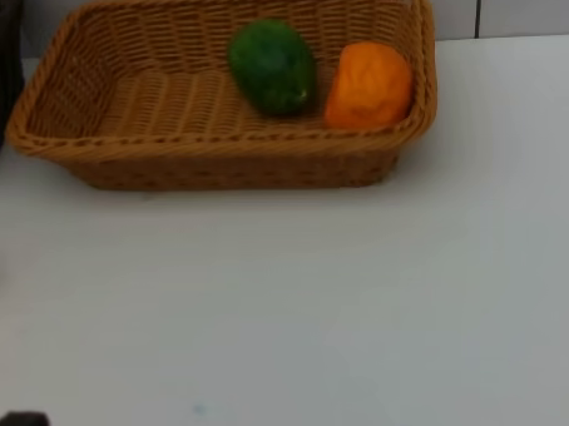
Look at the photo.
I'd like the distance from the camera to the spot at 178,103.
67.1 cm.
Along the viewing direction, how far away is the spot at 132,65?
70.0 cm.
For the log: distance between the spot at 540,341 and the spot at 132,65?
43.3 cm.
Estimate the camera's range to the spot at 514,296.
48.7 cm.
How far does the camera sit from the spot at 540,341?
46.0 cm.
Let me know the depth of the spot at 384,264.
51.8 cm.
